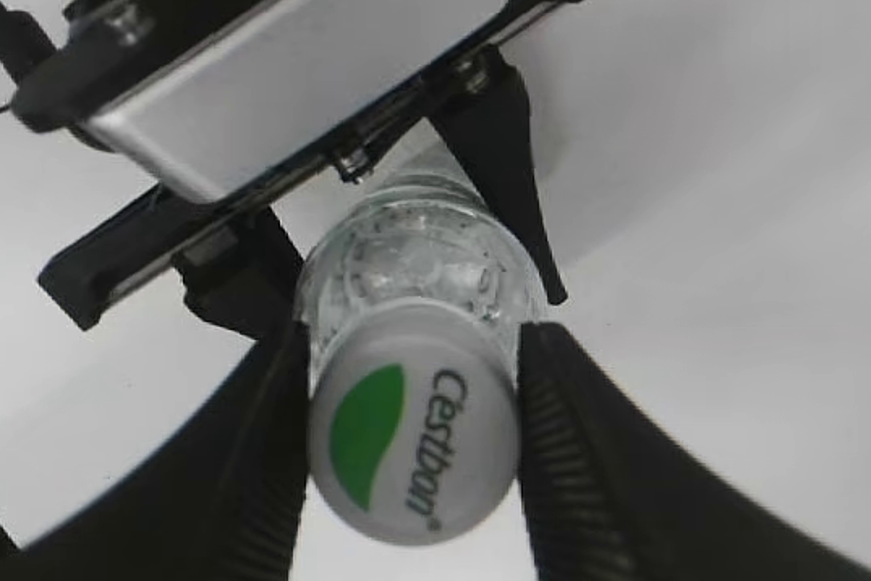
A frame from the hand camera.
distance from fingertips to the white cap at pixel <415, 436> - 1.7 cm
